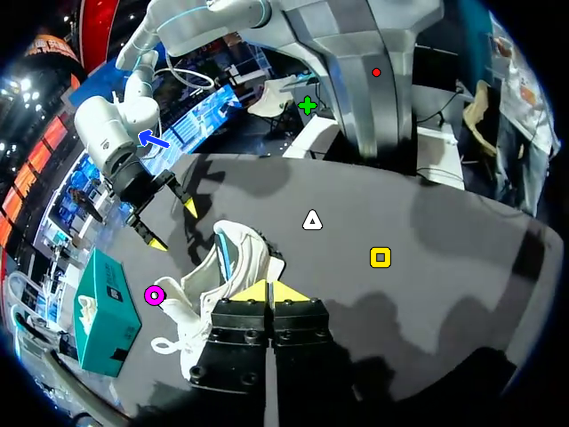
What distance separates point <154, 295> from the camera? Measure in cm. ~16.7 cm
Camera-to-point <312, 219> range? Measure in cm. ~34.7 cm
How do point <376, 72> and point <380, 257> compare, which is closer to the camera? point <380, 257>
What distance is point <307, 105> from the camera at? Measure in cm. ~104.5 cm
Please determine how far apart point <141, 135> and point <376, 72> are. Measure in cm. ~66.3 cm
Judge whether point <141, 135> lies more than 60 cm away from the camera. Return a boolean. false
